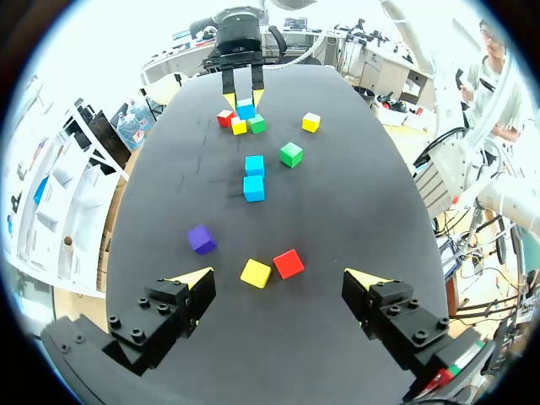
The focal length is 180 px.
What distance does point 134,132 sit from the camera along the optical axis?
1.397 metres

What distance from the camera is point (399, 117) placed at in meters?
1.460

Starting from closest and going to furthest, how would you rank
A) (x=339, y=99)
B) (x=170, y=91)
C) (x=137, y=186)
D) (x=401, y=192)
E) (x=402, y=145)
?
(x=401, y=192)
(x=137, y=186)
(x=339, y=99)
(x=170, y=91)
(x=402, y=145)

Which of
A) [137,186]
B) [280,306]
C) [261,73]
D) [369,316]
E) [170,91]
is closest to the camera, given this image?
[369,316]

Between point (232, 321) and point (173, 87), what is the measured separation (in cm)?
175.8

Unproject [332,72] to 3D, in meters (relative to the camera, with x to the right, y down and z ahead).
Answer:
(0.224, -0.555, 0.561)

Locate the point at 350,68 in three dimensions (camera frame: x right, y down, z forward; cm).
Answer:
(108.4, -205.8, 189.9)

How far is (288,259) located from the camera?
8.71 inches

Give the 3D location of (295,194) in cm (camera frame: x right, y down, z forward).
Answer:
(3.0, -2.0, 29.8)

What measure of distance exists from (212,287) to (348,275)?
0.285 feet

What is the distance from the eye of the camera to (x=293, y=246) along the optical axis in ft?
0.844

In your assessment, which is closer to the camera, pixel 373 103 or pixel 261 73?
pixel 261 73

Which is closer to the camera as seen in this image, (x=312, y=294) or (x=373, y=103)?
(x=312, y=294)

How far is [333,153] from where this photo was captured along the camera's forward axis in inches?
13.36

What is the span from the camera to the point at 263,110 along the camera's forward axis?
1.363ft

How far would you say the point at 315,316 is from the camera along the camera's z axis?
0.684ft

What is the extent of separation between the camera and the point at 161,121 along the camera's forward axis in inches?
17.15

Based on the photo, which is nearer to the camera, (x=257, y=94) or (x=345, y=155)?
(x=257, y=94)

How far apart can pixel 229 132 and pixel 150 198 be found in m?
0.230

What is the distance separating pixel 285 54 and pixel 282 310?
2.217 meters

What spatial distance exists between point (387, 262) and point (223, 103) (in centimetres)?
56.5

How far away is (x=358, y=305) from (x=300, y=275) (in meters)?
0.164

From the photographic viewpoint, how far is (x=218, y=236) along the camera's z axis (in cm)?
26.6
